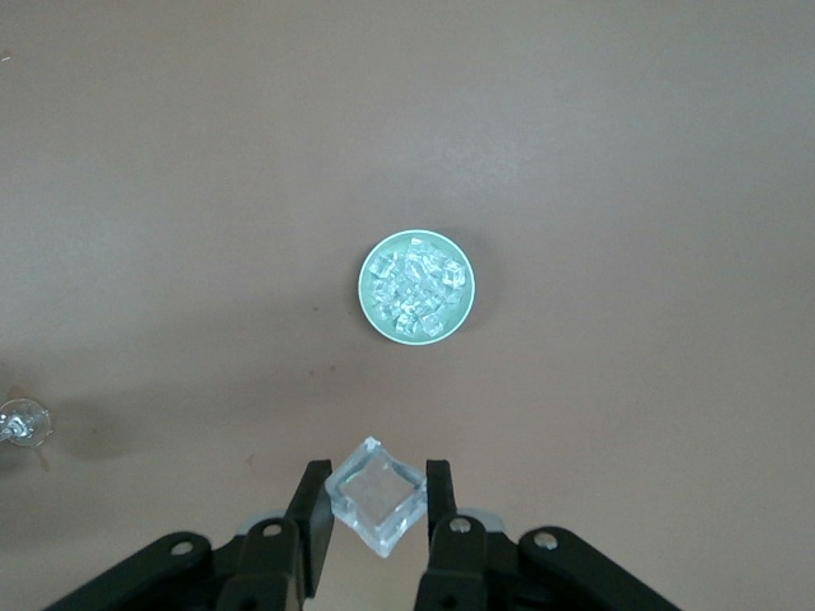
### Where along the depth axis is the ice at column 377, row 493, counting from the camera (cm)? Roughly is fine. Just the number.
16

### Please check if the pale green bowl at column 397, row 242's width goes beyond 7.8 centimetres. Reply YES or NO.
YES

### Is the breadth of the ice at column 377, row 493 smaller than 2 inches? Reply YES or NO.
YES

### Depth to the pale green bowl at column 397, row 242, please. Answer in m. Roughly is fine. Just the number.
0.58

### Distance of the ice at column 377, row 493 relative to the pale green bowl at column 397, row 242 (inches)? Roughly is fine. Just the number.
17

